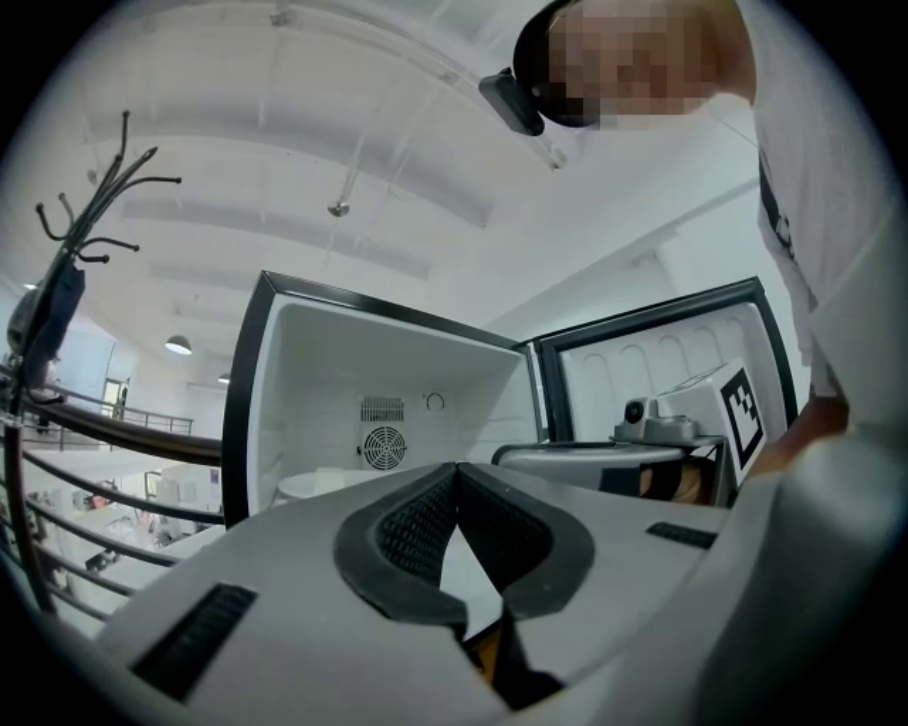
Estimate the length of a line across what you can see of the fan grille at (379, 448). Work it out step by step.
Physical span ~ 8.1 cm
Opposite edges: (363, 448), (405, 448)
Span in pixels = 405 - 363 = 42 px
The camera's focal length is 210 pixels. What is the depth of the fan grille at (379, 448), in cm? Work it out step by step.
Depth = focal length * physical span / span in pixels = 210 * 8.1 / 42 = 40.5 cm
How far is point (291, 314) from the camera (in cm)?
20.2
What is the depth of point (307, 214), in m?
2.654
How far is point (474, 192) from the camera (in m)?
2.715
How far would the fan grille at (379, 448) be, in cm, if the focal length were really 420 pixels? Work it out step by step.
Depth = focal length * physical span / span in pixels = 420 * 8.1 / 42 = 81.0 cm
